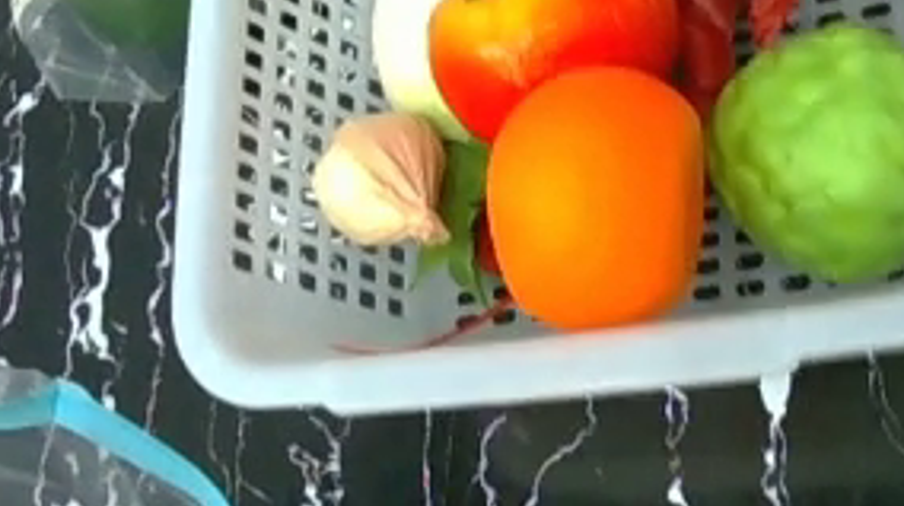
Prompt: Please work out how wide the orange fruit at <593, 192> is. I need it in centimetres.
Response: Best guess: 6.0 cm.

